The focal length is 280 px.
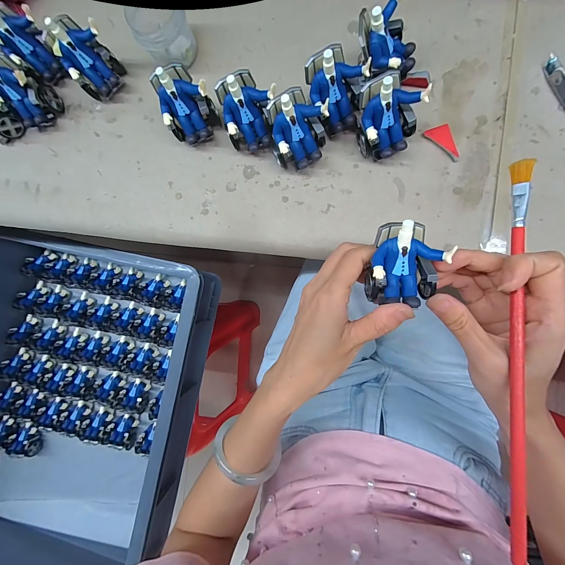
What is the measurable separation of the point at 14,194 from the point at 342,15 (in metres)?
0.407

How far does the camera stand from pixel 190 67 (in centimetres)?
29.6

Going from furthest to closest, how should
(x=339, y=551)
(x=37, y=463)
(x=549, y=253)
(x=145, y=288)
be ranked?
(x=37, y=463)
(x=145, y=288)
(x=339, y=551)
(x=549, y=253)

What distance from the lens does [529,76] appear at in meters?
0.255

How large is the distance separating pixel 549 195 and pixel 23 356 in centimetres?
84.9

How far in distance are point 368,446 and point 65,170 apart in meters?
0.448

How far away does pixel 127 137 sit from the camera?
0.307m

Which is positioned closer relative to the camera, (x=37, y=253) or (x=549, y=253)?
(x=549, y=253)

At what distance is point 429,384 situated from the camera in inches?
13.95

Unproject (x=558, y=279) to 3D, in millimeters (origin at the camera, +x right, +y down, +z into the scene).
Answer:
(173, -2, 173)

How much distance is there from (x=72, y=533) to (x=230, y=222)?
74.2cm

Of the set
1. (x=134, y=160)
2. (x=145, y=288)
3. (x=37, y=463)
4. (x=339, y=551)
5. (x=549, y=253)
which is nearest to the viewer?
(x=549, y=253)

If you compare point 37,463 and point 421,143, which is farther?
point 37,463

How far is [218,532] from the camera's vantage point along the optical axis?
10.39 inches

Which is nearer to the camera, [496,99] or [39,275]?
[496,99]

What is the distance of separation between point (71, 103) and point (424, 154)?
15.51 inches

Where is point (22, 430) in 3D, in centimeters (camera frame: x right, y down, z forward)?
(-51.5, 29.2, 55.6)

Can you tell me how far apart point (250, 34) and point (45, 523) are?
3.062 feet

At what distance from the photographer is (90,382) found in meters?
0.529

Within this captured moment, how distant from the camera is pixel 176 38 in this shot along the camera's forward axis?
0.277 metres

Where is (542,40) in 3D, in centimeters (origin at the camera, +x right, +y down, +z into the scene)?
(24.4, -22.7, 25.7)

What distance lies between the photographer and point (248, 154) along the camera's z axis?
0.947 feet

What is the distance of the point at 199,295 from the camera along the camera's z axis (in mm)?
416
